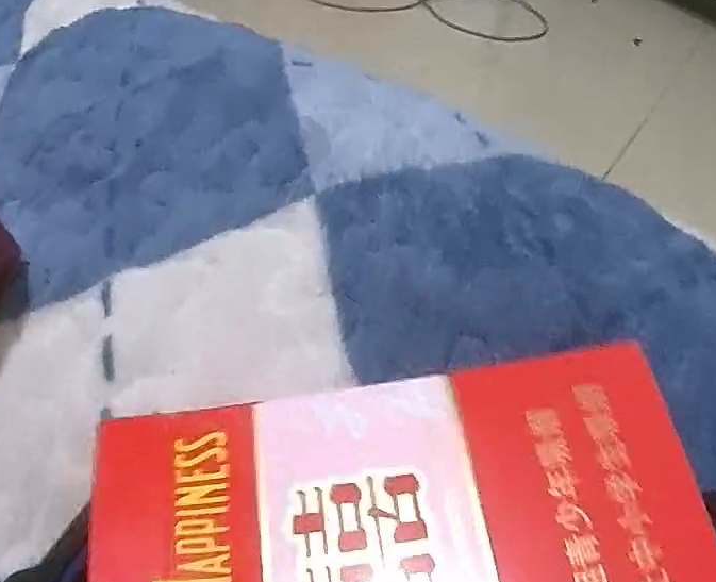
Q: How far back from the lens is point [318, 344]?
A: Roughly 130 millimetres.
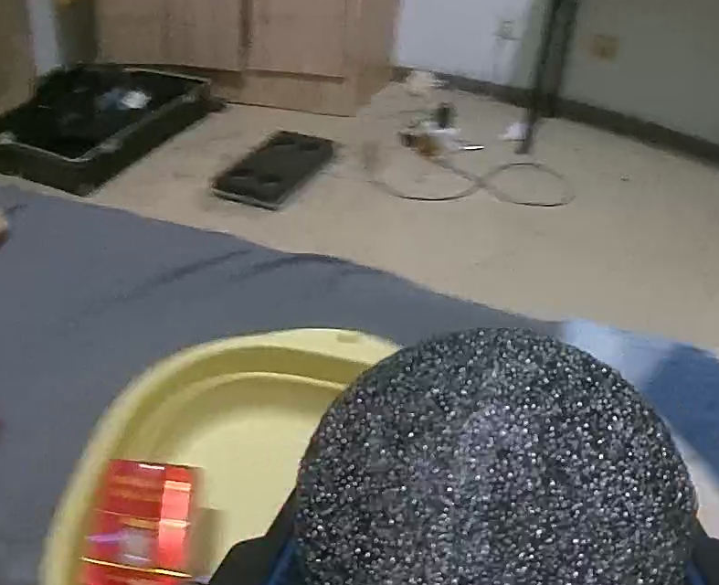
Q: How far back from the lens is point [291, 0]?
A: Roughly 1551 millimetres.
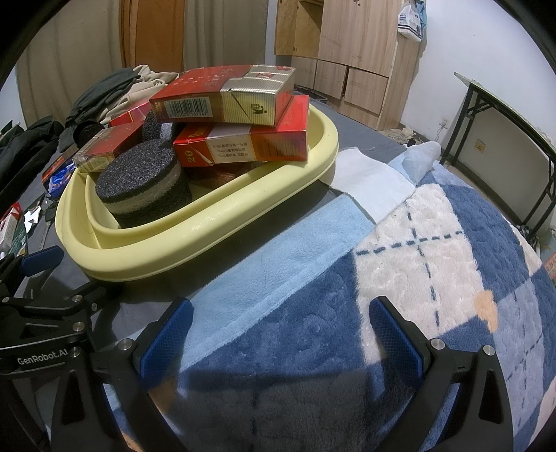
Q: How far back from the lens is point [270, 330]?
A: Roughly 98 millimetres.
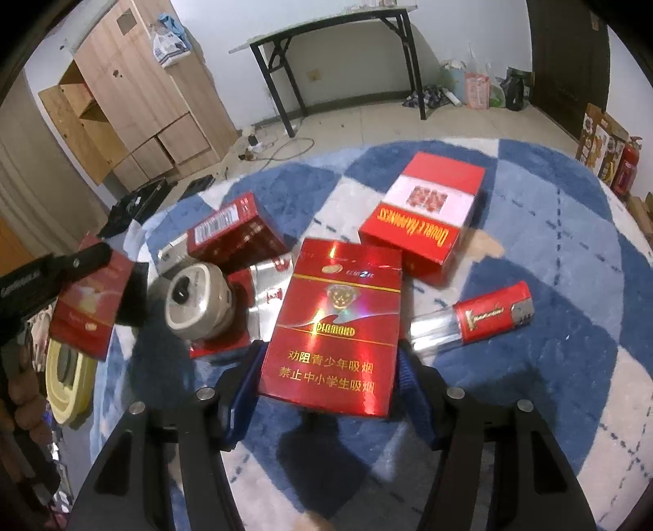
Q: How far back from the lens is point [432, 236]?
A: Roughly 134 millimetres.
